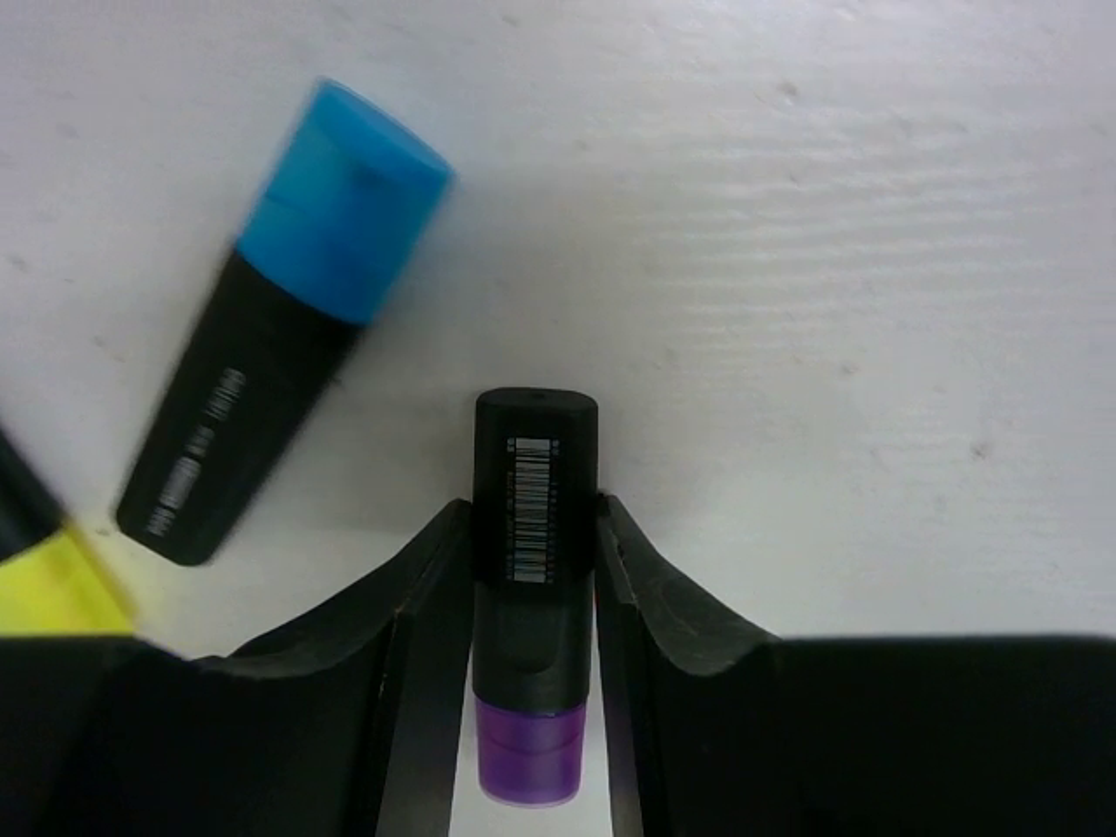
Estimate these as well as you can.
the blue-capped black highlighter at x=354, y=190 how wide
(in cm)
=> 2.5 cm
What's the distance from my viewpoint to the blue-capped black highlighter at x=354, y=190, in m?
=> 0.112 m
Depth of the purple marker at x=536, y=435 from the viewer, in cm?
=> 13.0 cm
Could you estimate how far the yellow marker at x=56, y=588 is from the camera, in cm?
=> 15.0 cm
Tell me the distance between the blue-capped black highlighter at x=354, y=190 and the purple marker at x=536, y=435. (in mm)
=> 53 mm
